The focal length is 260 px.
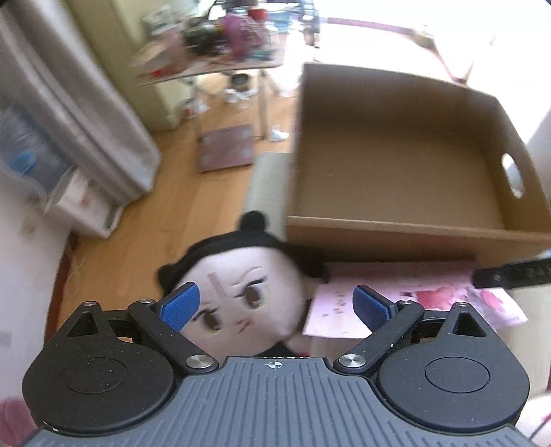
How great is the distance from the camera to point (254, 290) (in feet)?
0.681

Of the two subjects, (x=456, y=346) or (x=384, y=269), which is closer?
(x=456, y=346)

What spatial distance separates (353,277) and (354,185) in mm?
172

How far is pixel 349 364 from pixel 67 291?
138.2 cm

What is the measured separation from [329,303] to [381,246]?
0.072 m

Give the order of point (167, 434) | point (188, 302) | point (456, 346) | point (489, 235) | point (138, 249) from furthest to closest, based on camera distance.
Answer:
point (138, 249) > point (489, 235) > point (188, 302) > point (456, 346) > point (167, 434)

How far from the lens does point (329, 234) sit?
0.216 m

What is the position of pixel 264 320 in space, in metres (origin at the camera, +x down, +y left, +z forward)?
(0.075, 0.008, 0.203)

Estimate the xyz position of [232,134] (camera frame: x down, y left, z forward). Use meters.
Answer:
(-0.483, 0.214, 1.255)

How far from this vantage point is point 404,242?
213mm

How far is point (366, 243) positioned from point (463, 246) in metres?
0.104

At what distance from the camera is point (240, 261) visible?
0.711 ft

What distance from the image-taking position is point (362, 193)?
1.182ft

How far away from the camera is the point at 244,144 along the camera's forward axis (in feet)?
3.999

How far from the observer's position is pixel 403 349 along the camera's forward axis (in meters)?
0.063

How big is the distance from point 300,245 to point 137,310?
0.574 ft

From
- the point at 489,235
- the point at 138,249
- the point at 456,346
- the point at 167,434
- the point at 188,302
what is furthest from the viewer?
the point at 138,249

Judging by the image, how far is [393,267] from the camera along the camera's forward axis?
0.809 feet

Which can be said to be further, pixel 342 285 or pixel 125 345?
pixel 342 285

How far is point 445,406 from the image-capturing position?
0.038 meters

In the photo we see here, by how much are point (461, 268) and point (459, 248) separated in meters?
0.031

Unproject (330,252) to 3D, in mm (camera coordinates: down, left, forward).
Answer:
(22, -55, 250)

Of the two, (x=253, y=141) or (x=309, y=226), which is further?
(x=253, y=141)
